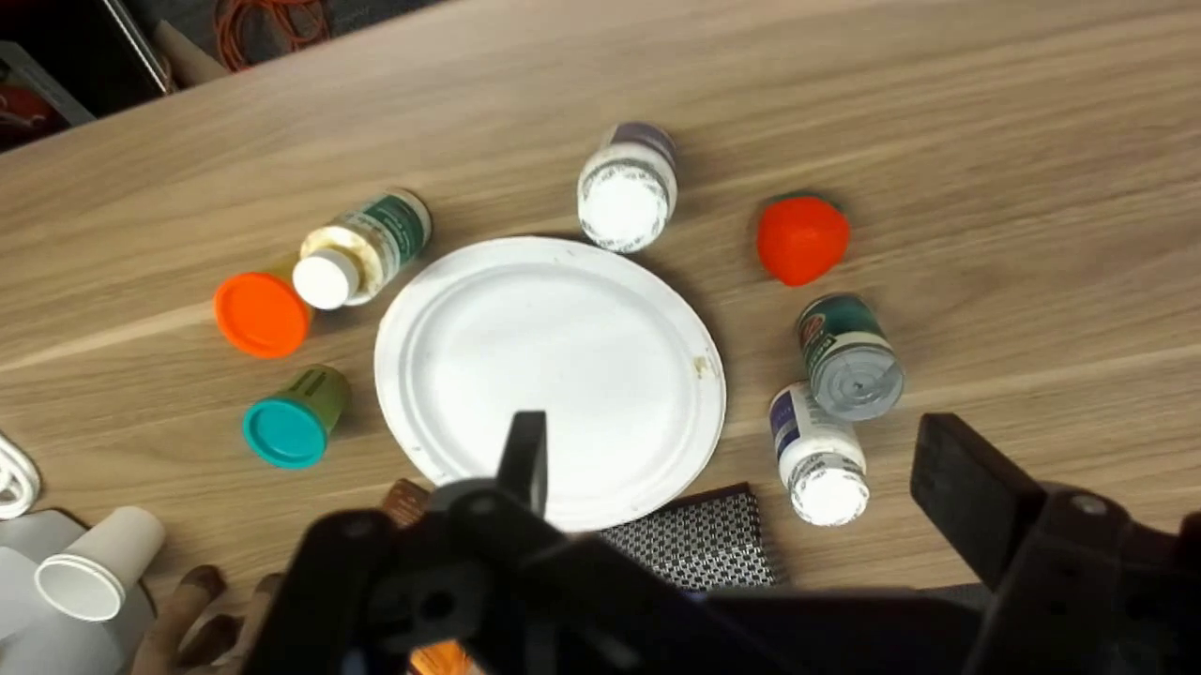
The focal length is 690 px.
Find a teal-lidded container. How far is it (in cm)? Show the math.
Position in the image: (289, 420)
Opposite edges: (281, 390), (324, 450)
Span in pixels = √((324 − 281)² + (450 − 390)²) = 74 px
Real span ≈ 4.5 cm
Distance = focal length × real span ÷ span in pixels = 690 × 4.5 ÷ 74 = 42.0 cm
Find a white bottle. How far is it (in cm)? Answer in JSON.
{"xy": [819, 453], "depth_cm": 36.5}
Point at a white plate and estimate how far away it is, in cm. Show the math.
Position in the image: (531, 326)
Opposite edges: (385, 318), (718, 438)
Span in pixels = √((718 − 385)² + (438 − 318)²) = 354 px
Real span ≈ 21.6 cm
Distance = focal length × real span ÷ span in pixels = 690 × 21.6 ÷ 354 = 42.1 cm
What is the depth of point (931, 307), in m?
0.393
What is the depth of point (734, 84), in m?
0.349
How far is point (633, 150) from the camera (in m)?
0.309
